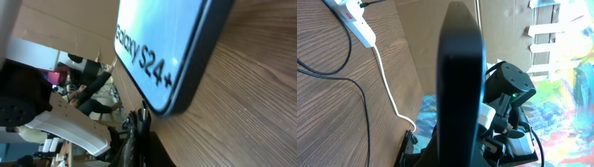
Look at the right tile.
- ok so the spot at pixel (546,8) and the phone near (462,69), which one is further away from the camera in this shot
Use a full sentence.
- Depth comparison of the spot at pixel (546,8) and the phone near (462,69): the farther is the spot at pixel (546,8).
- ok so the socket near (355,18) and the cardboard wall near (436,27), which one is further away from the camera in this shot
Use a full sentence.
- Depth comparison of the socket near (355,18) and the cardboard wall near (436,27): the farther is the cardboard wall.
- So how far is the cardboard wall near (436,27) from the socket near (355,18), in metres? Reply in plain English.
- Straight-line distance, the cardboard wall near (436,27) to the socket near (355,18): 0.51 m.
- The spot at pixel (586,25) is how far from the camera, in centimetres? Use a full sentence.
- From the lens, the spot at pixel (586,25) is about 84 cm away.
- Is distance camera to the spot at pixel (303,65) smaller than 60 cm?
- Yes.
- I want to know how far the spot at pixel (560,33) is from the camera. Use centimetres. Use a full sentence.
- Relative to the camera, the spot at pixel (560,33) sits at a depth of 86 cm.
